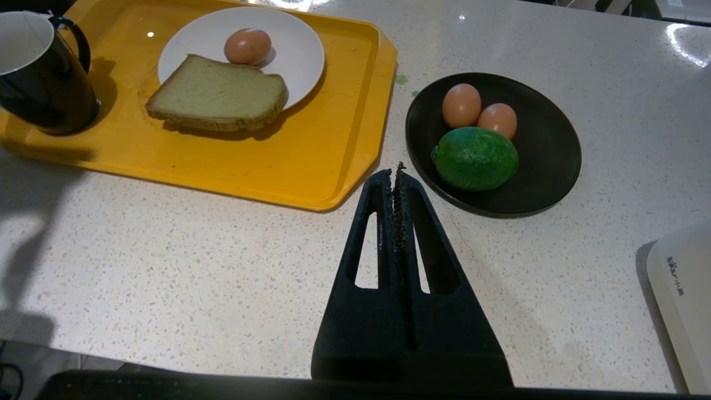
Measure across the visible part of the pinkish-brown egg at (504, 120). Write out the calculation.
True size ≈ 4.0 cm
Endpoints: (482, 111), (516, 125)
Size in pixels = √((516 - 482)² + (125 - 111)²) = 37 px
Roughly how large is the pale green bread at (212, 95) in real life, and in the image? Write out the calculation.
True size ≈ 13.8 cm
Endpoints: (161, 85), (282, 109)
Size in pixels = √((282 - 161)² + (109 - 85)²) = 123 px
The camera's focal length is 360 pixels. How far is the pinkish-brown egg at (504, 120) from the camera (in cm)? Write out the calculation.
Distance from the camera = focal length · true size / size in pixels = 360 · 4.0 / 37 = 38.9 cm
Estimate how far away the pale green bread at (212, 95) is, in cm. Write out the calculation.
Distance from the camera = focal length · true size / size in pixels = 360 · 13.8 / 123 = 40.4 cm
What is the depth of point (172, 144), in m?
0.402
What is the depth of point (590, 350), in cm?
32.2
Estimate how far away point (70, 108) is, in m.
0.375
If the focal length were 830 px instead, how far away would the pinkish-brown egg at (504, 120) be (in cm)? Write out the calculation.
Distance from the camera = focal length · true size / size in pixels = 830 · 4.0 / 37 = 89.7 cm
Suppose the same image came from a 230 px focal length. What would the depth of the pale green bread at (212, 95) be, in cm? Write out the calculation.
Distance from the camera = focal length · true size / size in pixels = 230 · 13.8 / 123 = 25.8 cm
